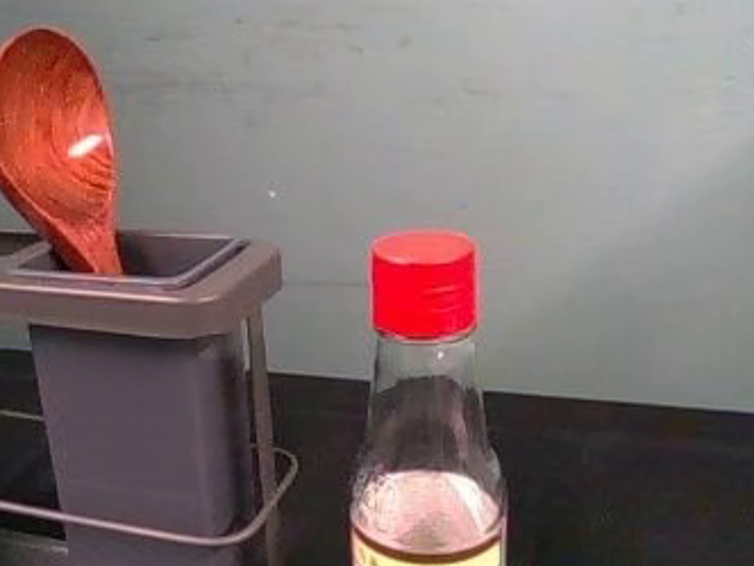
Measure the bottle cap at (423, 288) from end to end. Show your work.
True size ≈ 3.0 cm
Opposite edges: (423, 232), (423, 337)
Size in pixels = 337 − 232 = 105 px
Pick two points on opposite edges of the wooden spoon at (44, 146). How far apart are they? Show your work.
True size ≈ 7.4 cm
Opposite edges: (31, 28), (57, 254)
Size in pixels = √((57 − 31)² + (254 − 28)²) = 227 px
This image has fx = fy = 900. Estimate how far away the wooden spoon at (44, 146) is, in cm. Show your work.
Distance = focal length × true size ÷ size in pixels = 900 × 7.4 ÷ 227 = 29.3 cm
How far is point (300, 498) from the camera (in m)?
0.45
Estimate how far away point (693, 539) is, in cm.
38.6
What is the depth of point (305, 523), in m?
0.42
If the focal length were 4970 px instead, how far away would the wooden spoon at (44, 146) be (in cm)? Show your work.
Distance = focal length × true size ÷ size in pixels = 4970 × 7.4 ÷ 227 = 162.0 cm
